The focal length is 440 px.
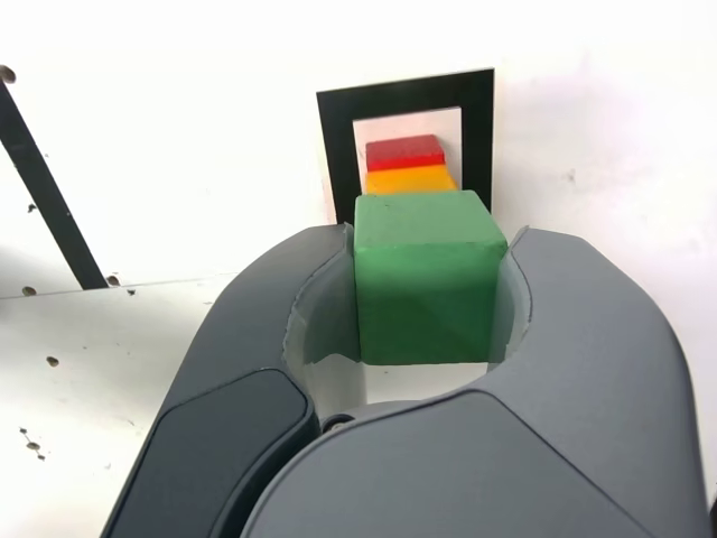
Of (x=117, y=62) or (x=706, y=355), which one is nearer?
(x=117, y=62)

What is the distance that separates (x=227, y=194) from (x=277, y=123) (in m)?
0.055

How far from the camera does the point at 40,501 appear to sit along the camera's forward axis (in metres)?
0.442

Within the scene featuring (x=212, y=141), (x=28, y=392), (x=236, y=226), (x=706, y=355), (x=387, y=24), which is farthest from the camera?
(x=28, y=392)

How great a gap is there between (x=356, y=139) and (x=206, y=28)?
0.317 ft

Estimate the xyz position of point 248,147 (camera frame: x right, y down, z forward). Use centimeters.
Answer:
(-6.3, -7.2, 25.6)

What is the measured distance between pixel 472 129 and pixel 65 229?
0.265 metres

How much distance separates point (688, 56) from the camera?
0.747 feet

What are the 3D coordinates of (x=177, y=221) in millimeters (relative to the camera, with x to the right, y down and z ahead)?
(-114, -31, 281)

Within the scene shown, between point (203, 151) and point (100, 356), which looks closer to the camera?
point (203, 151)

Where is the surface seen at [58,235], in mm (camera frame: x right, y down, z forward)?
(-197, -22, 287)

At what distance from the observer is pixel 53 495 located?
437 millimetres

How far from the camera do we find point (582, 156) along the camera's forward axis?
25.5 centimetres

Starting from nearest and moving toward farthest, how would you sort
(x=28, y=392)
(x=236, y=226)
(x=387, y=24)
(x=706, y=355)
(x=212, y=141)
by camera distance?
(x=387, y=24) → (x=212, y=141) → (x=236, y=226) → (x=706, y=355) → (x=28, y=392)

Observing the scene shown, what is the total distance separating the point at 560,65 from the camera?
0.231m

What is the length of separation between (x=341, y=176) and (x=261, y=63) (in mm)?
75

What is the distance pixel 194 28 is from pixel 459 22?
5.40 inches

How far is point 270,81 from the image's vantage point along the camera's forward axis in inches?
9.35

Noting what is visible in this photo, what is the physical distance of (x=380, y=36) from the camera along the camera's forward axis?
0.226 meters

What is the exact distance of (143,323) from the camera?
32.3 cm

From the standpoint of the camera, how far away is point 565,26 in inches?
8.72

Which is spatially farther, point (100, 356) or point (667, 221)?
point (100, 356)

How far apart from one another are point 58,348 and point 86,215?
0.125 meters
